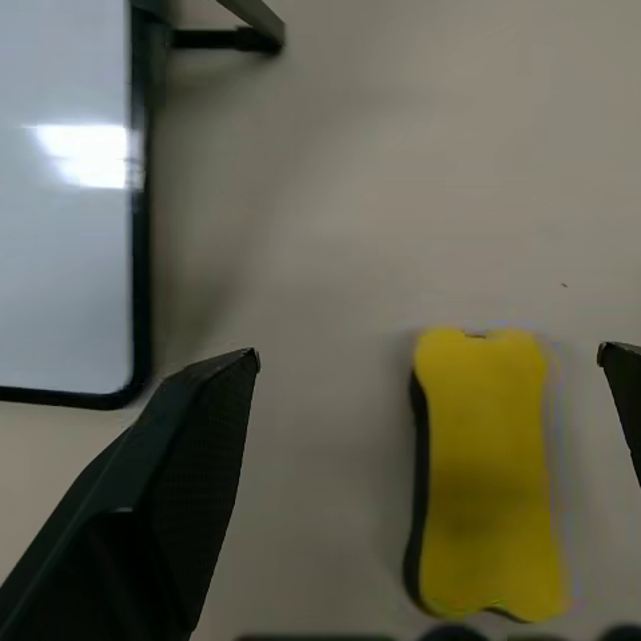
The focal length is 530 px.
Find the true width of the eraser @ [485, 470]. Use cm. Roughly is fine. about 4 cm
